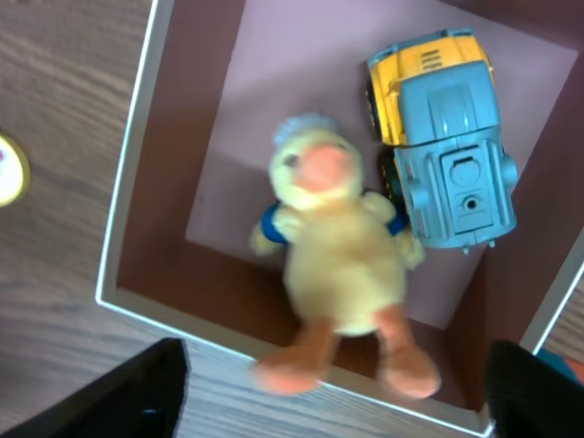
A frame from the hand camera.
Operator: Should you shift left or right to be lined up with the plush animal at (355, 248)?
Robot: right
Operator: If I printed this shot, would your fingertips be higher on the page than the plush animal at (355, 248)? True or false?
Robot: false
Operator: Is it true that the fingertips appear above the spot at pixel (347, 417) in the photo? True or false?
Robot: true
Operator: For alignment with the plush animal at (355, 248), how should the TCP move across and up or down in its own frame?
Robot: 1.2 centimetres right, then 2.3 centimetres down
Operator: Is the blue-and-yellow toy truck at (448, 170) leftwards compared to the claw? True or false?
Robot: false
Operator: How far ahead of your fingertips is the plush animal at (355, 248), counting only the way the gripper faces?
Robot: 9.8 centimetres
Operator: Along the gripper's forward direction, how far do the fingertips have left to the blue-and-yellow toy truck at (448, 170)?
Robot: 9.4 centimetres
